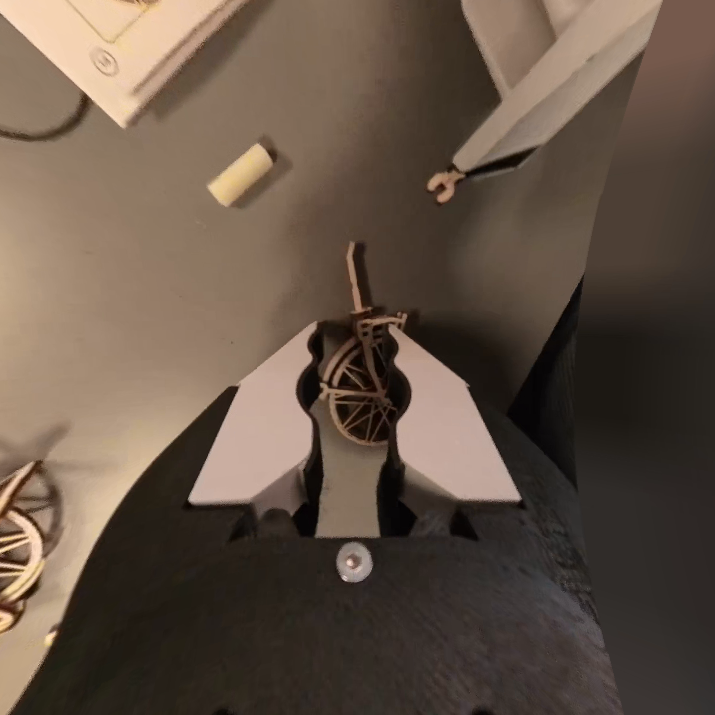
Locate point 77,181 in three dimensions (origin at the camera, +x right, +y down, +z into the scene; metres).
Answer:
(-0.105, -0.066, 0.112)

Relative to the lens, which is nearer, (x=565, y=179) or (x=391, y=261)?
(x=391, y=261)

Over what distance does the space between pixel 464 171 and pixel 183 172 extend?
0.109 metres

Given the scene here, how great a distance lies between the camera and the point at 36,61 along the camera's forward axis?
0.333 ft

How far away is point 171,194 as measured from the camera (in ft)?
0.402

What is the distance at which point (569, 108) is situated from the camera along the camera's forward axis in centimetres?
8.4

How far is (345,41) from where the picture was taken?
12.8cm

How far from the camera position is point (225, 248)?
5.25 inches

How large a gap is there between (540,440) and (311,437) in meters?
0.235

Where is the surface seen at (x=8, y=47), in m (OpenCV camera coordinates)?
(-0.115, -0.102, 0.099)

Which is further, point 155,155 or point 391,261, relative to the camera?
point 391,261

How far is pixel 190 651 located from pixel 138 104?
161 mm

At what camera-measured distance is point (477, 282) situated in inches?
7.09

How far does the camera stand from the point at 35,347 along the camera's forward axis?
0.395 feet

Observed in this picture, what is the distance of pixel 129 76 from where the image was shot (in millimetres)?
102

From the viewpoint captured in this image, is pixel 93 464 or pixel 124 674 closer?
pixel 124 674

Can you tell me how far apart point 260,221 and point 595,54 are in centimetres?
12.0

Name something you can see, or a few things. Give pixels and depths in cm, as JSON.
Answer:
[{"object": "white box", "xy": [127, 50], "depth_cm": 10.0}, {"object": "wooden bicycle model", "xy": [361, 390], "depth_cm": 16.6}, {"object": "pale cylinder", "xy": [241, 176], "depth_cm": 12.2}]
